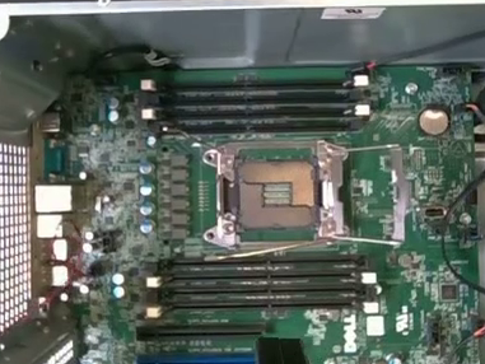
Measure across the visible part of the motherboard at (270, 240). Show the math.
Actual size ≈ 30.1 cm
Edges: (46, 250), (475, 231)
Apparent size = √((475 − 46)² + (250 − 231)²) = 429 px
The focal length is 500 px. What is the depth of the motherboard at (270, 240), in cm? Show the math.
Depth = focal length × actual size ÷ apparent size = 500 × 30.1 ÷ 429 = 35.1 cm
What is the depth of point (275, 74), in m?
0.36
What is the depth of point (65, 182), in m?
0.34
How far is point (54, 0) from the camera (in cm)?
21.3
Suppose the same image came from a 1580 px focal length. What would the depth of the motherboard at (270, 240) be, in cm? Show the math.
Depth = focal length × actual size ÷ apparent size = 1580 × 30.1 ÷ 429 = 110.9 cm
